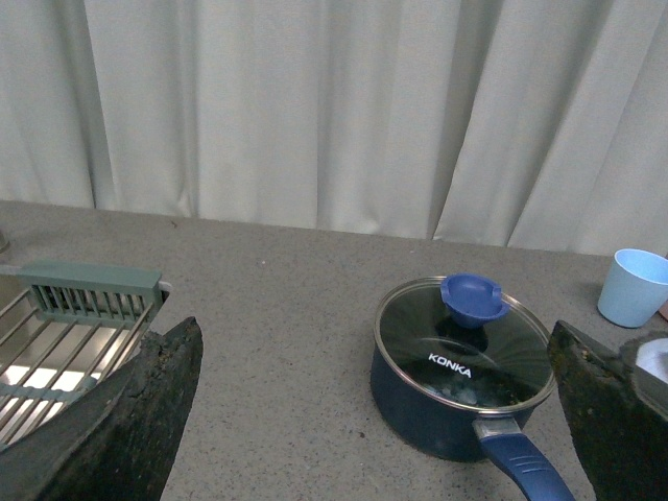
1. tool tip to the pot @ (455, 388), distance please
A: 122 millimeters B: 264 millimeters
B
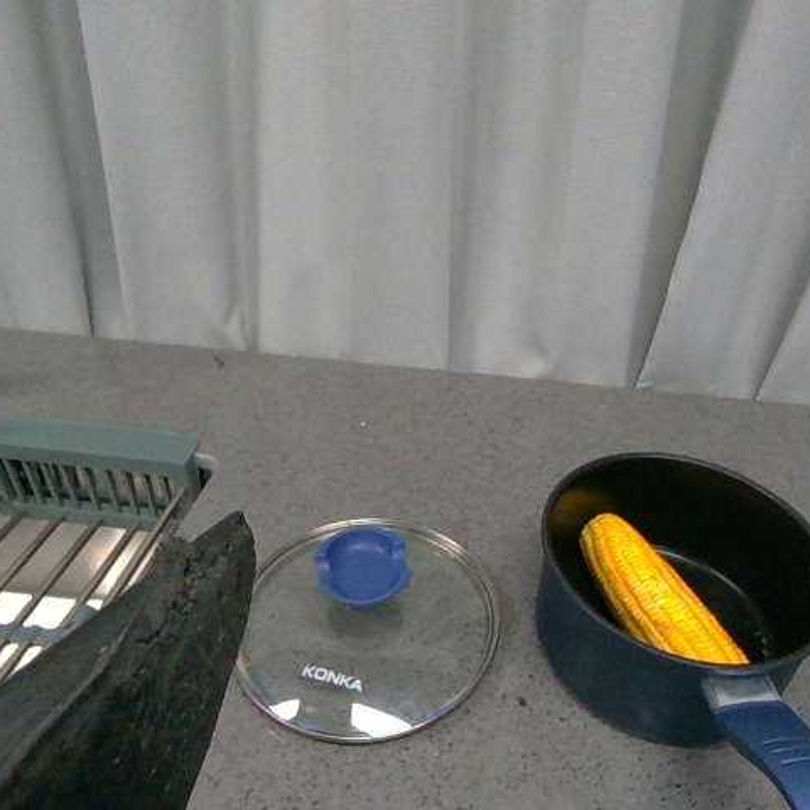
2. tool tip to the corn, distance please
A: 436 millimeters B: 155 millimeters C: 219 millimeters D: 309 millimeters
D
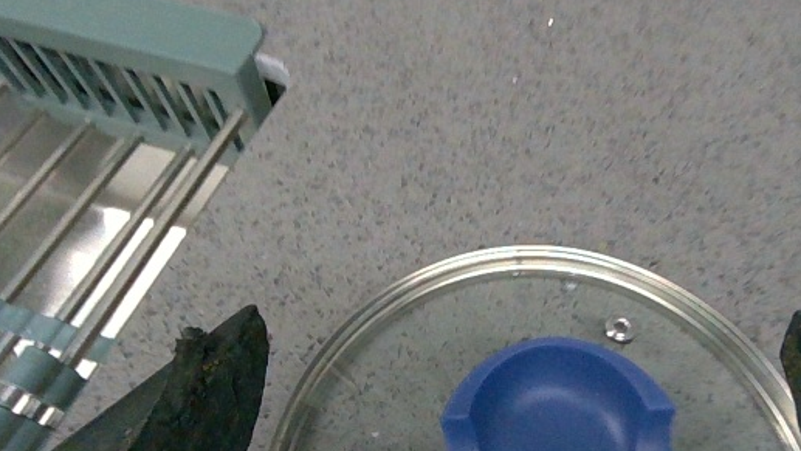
3. tool tip to the metal dish rack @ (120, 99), distance please
A: 331 millimeters B: 196 millimeters C: 942 millimeters D: 558 millimeters
A
